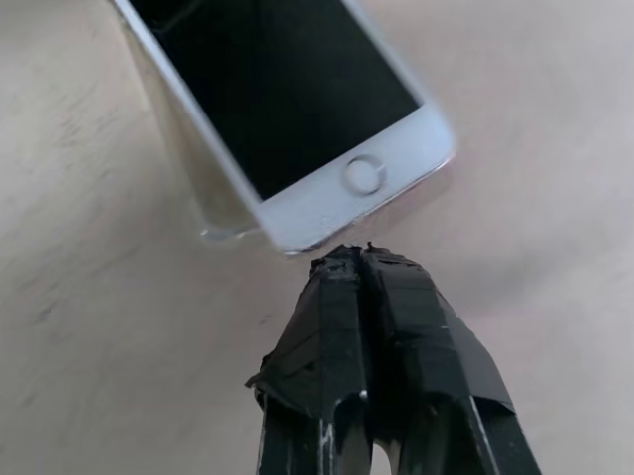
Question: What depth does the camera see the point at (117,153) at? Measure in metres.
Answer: roughly 0.120m

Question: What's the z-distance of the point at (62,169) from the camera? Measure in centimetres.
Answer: roughly 11.8cm

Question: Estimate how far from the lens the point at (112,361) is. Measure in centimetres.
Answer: roughly 10.7cm

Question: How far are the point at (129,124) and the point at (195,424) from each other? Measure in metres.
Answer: roughly 0.085m

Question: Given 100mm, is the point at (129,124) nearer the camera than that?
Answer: no

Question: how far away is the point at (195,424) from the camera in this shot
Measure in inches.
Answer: roughly 3.8in

